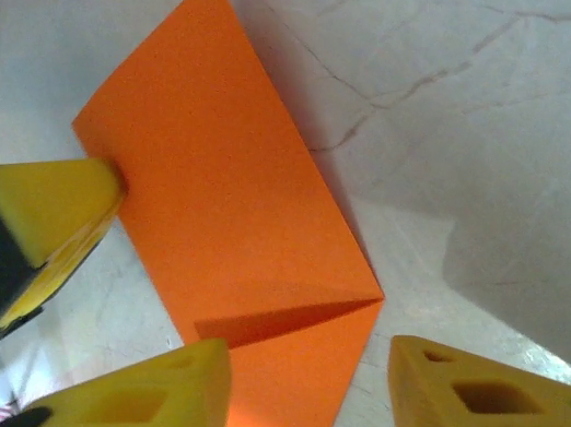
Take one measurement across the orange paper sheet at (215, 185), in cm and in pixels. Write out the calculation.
Physical size ≈ 14.2 cm
Edge pixels: (146, 39), (330, 426)
Size in pixels = √((330 − 146)² + (426 − 39)²) = 429 px
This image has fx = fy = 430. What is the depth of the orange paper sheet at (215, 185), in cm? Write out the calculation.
Distance from the camera = focal length × physical size ÷ size in pixels = 430 × 14.2 ÷ 429 = 14.2 cm
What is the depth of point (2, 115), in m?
0.292
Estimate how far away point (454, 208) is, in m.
0.098
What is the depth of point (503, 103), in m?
0.086
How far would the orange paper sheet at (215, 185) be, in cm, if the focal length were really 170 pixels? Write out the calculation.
Distance from the camera = focal length × physical size ÷ size in pixels = 170 × 14.2 ÷ 429 = 5.6 cm
